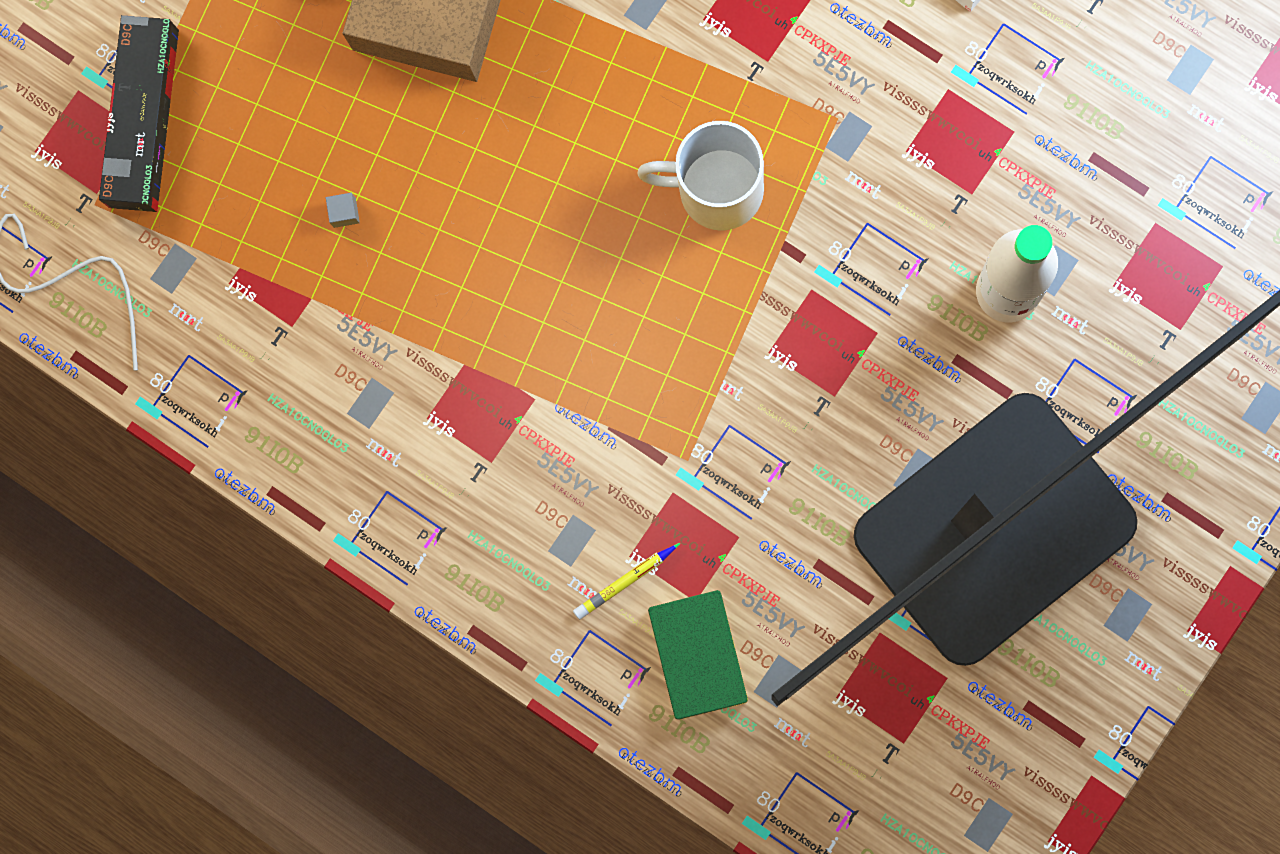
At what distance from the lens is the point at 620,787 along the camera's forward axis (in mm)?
3129

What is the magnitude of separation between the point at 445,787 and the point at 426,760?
7.0cm

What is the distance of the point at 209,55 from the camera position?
7.810 feet

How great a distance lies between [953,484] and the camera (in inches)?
89.98

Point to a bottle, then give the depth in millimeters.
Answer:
(1017, 274), 2143 millimeters

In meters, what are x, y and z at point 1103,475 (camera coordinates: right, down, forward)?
(0.422, 0.044, 2.279)

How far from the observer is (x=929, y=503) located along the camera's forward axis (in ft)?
7.495

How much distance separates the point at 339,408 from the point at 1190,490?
0.788 m

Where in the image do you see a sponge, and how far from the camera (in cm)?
(697, 655), 226.1 cm

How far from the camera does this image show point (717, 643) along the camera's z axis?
226.2cm

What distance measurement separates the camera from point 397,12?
2.313 metres

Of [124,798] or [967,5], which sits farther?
[124,798]

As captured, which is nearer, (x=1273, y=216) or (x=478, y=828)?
(x=1273, y=216)

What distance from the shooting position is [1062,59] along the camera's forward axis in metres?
2.337

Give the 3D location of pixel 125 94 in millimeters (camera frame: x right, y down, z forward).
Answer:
(-481, -311, 2340)

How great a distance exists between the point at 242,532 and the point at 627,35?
1.091m

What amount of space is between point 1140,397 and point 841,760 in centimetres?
43.1

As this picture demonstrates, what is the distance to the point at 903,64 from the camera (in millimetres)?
2345
